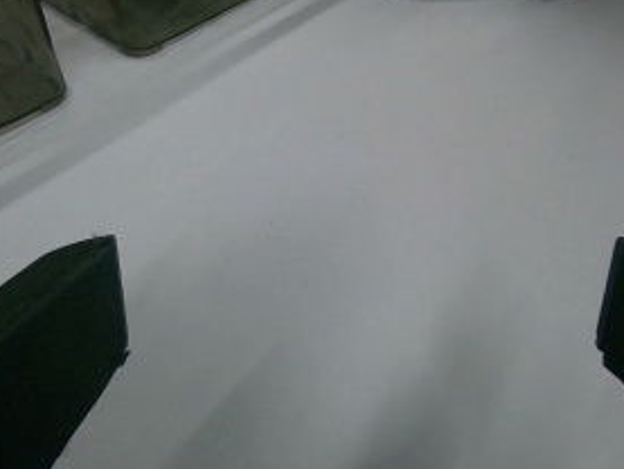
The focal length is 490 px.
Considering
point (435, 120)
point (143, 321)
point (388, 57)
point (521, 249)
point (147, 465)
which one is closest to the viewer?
point (147, 465)

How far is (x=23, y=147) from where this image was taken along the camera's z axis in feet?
0.571

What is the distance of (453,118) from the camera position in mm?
204

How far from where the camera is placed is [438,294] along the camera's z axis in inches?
5.98

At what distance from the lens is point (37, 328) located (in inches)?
2.49

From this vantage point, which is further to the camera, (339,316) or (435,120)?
(435,120)

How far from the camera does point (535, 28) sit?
0.846 ft

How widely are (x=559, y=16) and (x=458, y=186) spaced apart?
159 millimetres

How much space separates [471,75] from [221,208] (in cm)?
13.8

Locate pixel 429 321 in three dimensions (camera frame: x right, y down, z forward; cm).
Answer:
(3.5, 2.6, 14.6)

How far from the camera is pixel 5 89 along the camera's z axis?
0.550 feet

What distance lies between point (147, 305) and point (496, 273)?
0.358ft

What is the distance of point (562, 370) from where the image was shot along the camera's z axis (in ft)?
0.460

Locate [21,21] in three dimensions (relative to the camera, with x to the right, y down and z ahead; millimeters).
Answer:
(-96, -70, 158)

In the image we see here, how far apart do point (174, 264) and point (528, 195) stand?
129 mm

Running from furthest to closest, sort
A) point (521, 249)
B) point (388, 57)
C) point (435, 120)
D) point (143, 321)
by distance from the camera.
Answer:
point (388, 57) > point (435, 120) > point (521, 249) > point (143, 321)

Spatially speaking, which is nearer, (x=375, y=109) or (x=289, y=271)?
(x=289, y=271)

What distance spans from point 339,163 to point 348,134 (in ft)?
0.057

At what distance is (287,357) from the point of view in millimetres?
136

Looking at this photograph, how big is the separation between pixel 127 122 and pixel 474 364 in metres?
0.149

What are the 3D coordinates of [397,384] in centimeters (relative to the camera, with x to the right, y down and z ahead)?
(2.3, 4.1, 13.4)

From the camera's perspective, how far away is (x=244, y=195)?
0.169 m

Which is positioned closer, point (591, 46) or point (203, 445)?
point (203, 445)
